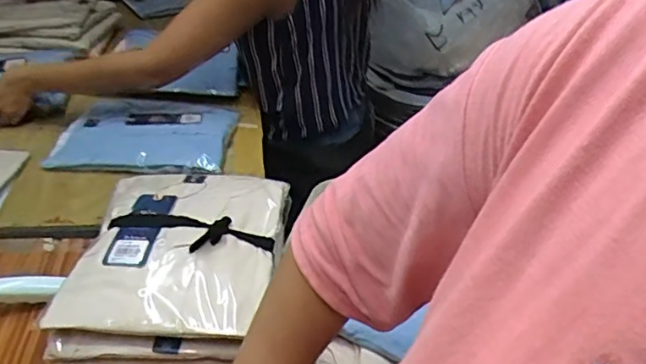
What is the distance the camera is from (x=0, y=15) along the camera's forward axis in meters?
1.150

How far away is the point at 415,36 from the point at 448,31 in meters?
0.115

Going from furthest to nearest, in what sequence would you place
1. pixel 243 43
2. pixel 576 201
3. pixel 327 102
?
pixel 327 102
pixel 243 43
pixel 576 201

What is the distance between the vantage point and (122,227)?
598 millimetres

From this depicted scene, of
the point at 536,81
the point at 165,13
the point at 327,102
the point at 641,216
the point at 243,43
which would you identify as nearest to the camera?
the point at 641,216

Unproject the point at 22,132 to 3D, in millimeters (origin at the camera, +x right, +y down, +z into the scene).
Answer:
(-522, -86, 961)

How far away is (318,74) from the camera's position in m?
1.008

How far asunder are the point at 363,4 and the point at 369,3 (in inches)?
0.94

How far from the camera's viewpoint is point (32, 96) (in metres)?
0.910

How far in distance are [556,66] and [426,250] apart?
0.455ft

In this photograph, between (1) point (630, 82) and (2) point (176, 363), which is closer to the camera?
(1) point (630, 82)

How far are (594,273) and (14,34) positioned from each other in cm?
124.5

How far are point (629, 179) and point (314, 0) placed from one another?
2.599 ft

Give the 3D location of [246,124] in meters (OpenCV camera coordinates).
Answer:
(-0.134, -0.102, 0.972)

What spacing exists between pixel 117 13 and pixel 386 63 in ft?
2.403

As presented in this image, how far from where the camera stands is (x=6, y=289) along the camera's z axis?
59.0 centimetres

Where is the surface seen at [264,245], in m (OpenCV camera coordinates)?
(-0.066, 0.071, 0.619)

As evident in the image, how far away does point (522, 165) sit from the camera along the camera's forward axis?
22.6 centimetres

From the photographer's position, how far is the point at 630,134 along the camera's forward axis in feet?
0.618

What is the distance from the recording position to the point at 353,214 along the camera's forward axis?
0.378 m

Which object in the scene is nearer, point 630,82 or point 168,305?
point 630,82

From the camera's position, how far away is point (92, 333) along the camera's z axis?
0.514 m
